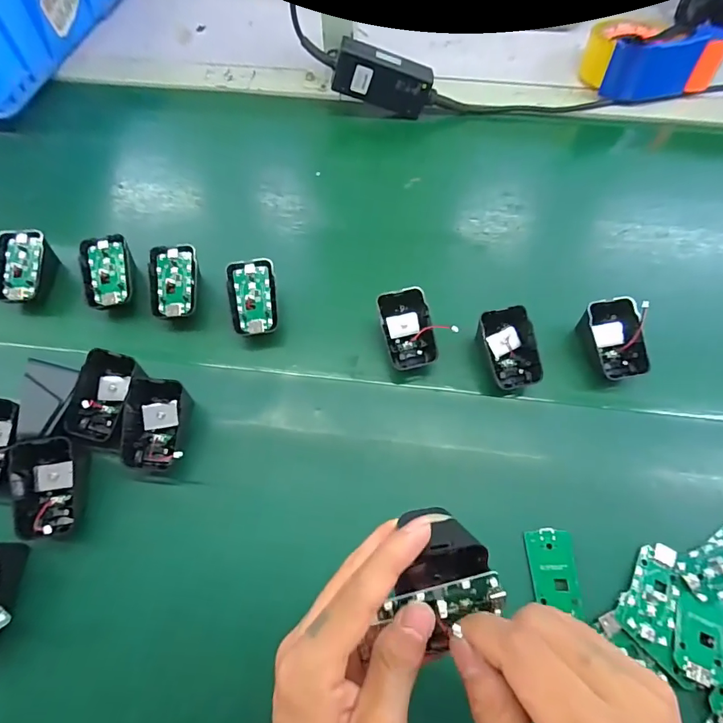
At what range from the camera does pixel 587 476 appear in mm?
343

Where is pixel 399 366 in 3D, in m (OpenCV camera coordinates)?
(0.034, 0.004, 0.388)

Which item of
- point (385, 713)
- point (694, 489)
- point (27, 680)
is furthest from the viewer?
point (694, 489)

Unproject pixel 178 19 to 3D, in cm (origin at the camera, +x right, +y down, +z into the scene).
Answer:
(-28.0, -52.3, 67.2)

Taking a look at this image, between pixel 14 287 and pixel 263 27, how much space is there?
563 mm

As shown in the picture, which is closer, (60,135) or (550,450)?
(550,450)

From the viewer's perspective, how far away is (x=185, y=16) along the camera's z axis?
681 millimetres

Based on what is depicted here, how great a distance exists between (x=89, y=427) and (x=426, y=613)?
12.05 inches

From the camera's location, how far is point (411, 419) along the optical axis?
365 mm

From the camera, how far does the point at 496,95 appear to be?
607 mm

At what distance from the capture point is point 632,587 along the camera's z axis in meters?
0.31

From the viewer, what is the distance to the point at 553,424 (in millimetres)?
368

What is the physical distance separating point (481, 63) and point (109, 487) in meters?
0.70

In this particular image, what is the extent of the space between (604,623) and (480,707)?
17.3cm

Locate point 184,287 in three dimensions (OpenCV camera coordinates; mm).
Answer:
(-166, -69, 412)

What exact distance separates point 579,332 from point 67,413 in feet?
1.45

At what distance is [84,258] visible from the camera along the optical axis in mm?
420

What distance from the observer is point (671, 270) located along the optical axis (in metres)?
0.46

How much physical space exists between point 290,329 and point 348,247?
17.5 centimetres

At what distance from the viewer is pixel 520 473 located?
1.132 ft

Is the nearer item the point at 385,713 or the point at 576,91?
the point at 385,713

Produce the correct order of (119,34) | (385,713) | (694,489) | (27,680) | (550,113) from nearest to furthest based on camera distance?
1. (385,713)
2. (27,680)
3. (694,489)
4. (550,113)
5. (119,34)
